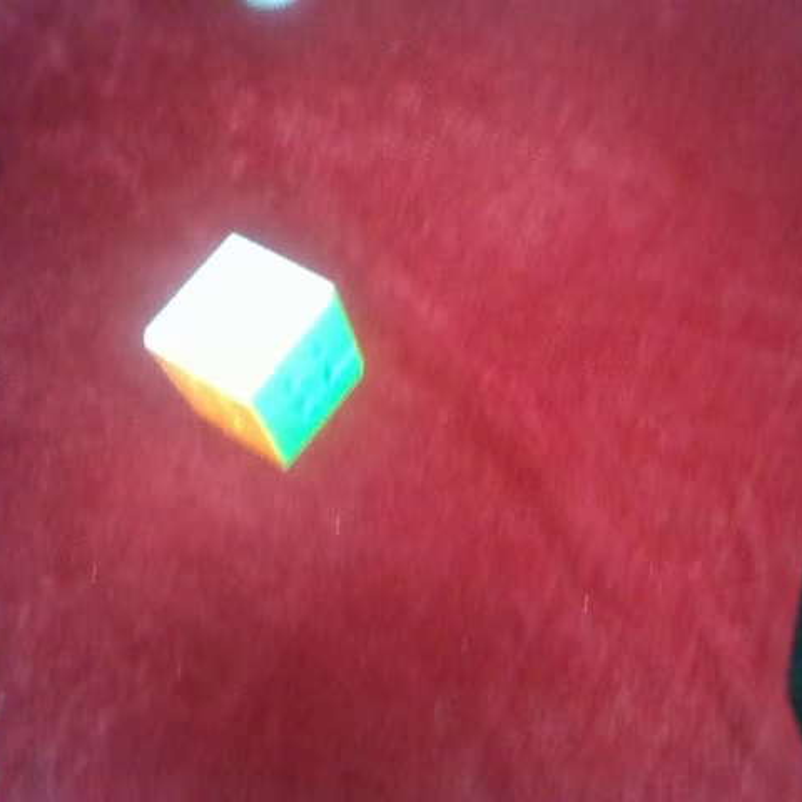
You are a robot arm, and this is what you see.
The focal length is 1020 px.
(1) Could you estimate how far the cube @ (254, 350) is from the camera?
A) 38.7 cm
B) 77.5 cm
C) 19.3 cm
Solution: A
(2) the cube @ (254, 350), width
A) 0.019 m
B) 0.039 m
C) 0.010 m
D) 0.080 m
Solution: D
